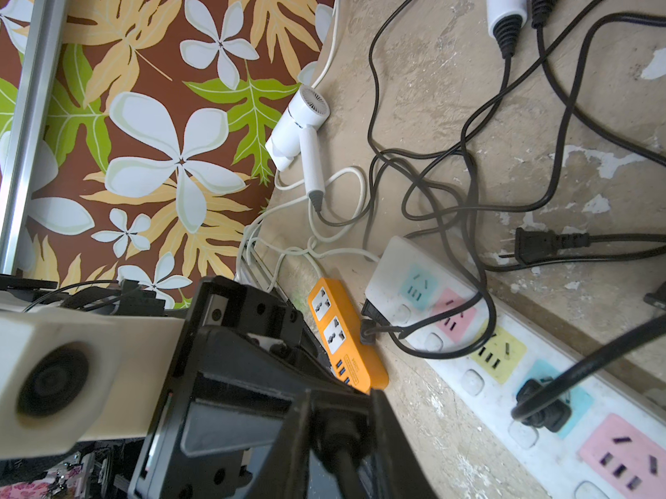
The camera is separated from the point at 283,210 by 0.603 m.
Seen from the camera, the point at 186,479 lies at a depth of 0.125 m.
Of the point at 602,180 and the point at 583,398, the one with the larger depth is the point at 602,180.
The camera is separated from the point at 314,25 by 0.639 m.
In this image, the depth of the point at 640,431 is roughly 0.154 m.
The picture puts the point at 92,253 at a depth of 0.571 m.
